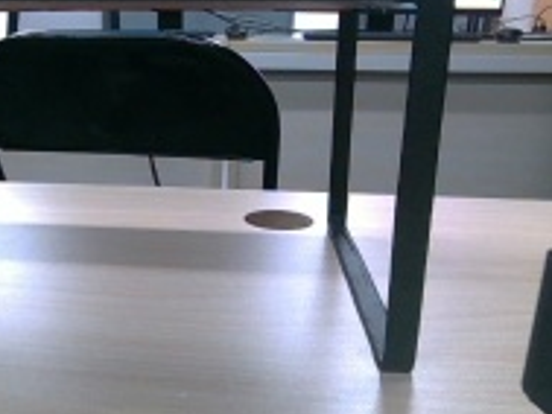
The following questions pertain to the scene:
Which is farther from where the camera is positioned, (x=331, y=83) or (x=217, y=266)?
(x=331, y=83)

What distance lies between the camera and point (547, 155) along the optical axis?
1.584m

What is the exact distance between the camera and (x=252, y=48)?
60.00 inches

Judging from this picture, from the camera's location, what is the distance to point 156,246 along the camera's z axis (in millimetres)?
378

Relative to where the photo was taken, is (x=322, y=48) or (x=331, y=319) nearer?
(x=331, y=319)

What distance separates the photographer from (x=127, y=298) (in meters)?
0.292

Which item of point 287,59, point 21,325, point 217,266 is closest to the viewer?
point 21,325

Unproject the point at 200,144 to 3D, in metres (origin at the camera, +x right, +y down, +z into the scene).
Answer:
(-0.102, -0.082, 0.833)

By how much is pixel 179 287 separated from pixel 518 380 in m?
0.152

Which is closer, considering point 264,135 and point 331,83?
point 264,135

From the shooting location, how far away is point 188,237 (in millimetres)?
401

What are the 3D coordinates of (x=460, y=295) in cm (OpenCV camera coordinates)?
(8.5, 4.3, 32.3)

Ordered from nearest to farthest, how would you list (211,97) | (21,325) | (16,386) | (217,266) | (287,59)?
(16,386), (21,325), (217,266), (211,97), (287,59)

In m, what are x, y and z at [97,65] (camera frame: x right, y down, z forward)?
(-0.222, -0.177, 0.771)

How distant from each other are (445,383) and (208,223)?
0.231 meters

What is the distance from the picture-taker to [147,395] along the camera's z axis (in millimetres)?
209

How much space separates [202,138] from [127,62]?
0.138 meters

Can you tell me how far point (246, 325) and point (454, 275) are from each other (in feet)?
0.442

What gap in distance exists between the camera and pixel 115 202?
484 millimetres

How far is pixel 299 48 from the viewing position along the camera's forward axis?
1.530m

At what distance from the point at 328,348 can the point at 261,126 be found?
59.2 cm

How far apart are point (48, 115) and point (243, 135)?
257 millimetres

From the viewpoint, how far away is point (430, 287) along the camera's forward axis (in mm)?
332
